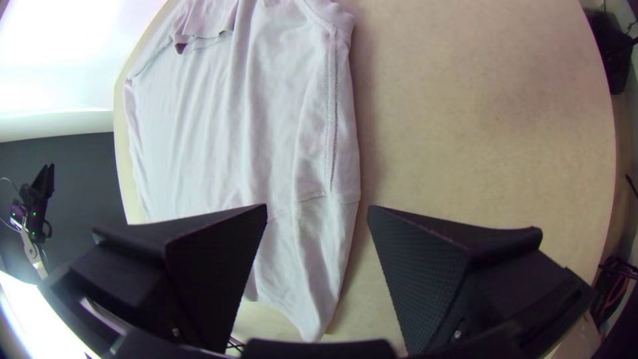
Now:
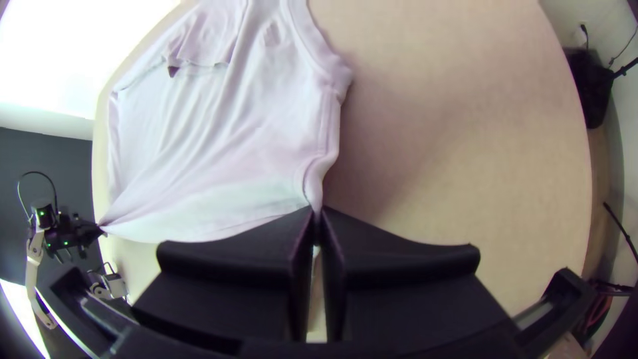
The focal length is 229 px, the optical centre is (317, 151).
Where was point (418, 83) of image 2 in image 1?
[424, 28]
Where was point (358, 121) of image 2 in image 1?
[365, 71]
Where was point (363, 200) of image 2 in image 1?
[375, 153]
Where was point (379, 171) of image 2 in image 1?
[390, 121]
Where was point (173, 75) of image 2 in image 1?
[181, 52]
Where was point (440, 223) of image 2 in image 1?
[458, 176]
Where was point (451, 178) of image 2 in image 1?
[467, 126]
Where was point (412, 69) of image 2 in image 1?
[416, 14]
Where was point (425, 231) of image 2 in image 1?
[443, 185]
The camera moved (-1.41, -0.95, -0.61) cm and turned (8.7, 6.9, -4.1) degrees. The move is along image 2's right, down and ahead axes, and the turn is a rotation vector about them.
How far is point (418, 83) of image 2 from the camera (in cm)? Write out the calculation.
Same point in image 1: (424, 28)
Lens distortion: too large to triangulate
Depth by eye ≈ 17.0 cm
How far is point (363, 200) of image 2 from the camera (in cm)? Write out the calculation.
Same point in image 1: (375, 153)
Lens distortion: small
Corrected for the turn = (375, 153) rotated by (-8.7, -6.9, 4.1) degrees = (345, 191)
Parallax in x = 345 − 363 = -18 px
Pixels from centre = 345 − 317 = 28 px
Depth = (focal length × move right − pixels from centre × move ahead) / parallax = (229 × (-1.41) − 28 × (-0.61)) / (-18) = (-322.89 − (-17.08)) / (-18) = -305.81 / (-18) = 17.0 cm
